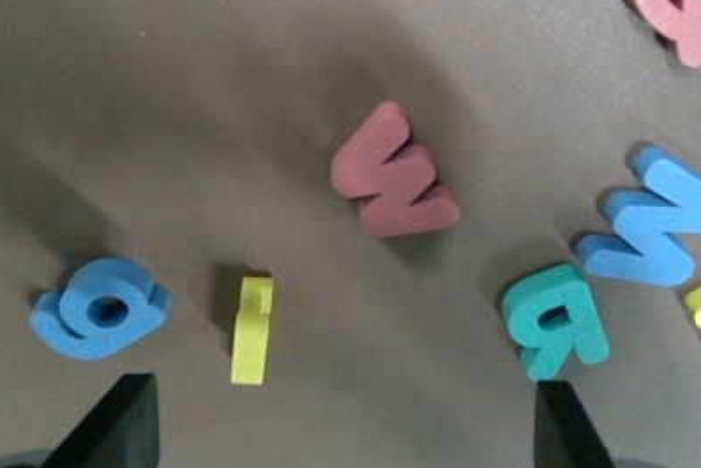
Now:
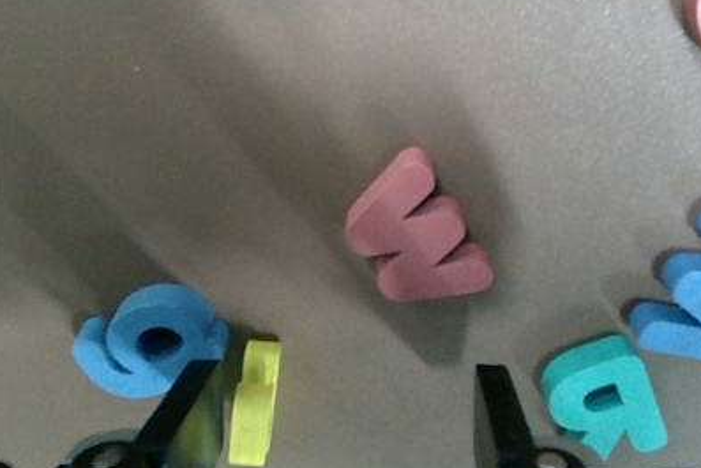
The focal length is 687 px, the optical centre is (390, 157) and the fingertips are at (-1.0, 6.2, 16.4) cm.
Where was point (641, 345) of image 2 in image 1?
[587, 271]
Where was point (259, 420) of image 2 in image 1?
[258, 343]
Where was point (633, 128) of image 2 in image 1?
[579, 82]
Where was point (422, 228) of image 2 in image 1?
[398, 173]
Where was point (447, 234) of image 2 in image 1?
[420, 177]
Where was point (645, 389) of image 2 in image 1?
[590, 310]
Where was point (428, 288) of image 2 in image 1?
[403, 225]
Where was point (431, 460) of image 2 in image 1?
[408, 376]
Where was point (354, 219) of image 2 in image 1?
[338, 166]
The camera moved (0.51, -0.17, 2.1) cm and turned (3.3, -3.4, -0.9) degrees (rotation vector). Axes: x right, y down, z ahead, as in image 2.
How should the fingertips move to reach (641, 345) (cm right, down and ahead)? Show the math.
Same point in image 1: (587, 271)
Lens distortion: small
With the camera's turn undone = (587, 271) rotated by (-3.3, 3.4, 0.9) degrees = (632, 318)
Parallax in y = 318 - 345 = -27 px
Pixels from centre = 318 - 157 = 161 px
Depth = (focal length × move down - pixels from centre × move ahead) / parallax = (687 × (-0.17) - 161 × 2.1) / (-27) = (-116.79 - 338.1) / (-27) = -454.89 / (-27) = 16.8 cm
Right of the camera = (x - centre x) × depth / focal length = (641 - 390) × 16.8 / 687 = 6.1 cm
Down from the camera = (y - centre y) × depth / focal length = (345 - 157) × 16.8 / 687 = 4.6 cm
Offset = (right, down, depth) - fingertips = (6.1, 4.6, 16.8) - (-1.0, 6.2, 16.4) = (7.1, -1.6, 0.4) cm
Would closing now pinch that exact spot? no
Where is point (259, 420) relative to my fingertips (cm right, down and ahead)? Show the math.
Same point in image 1: (258, 343)
Lens distortion: small
With the camera's turn undone = (258, 343) rotated by (-3.3, 3.4, 0.9) degrees = (295, 382)
Parallax in y = 382 - 420 = -38 px
Pixels from centre = 382 - 157 = 225 px
Depth = (focal length × move down - pixels from centre × move ahead) / parallax = (687 × (-0.17) - 225 × 2.1) / (-38) = (-116.79 - 472.5) / (-38) = -589.29 / (-38) = 15.5 cm
Right of the camera = (x - centre x) × depth / focal length = (259 - 390) × 15.5 / 687 = -3.0 cm
Down from the camera = (y - centre y) × depth / focal length = (420 - 157) × 15.5 / 687 = 5.9 cm
Offset = (right, down, depth) - fingertips = (-3.0, 5.9, 15.5) - (-1.0, 6.2, 16.4) = (-2.0, -0.3, -0.9) cm
Would closing now pinch that exact spot? yes
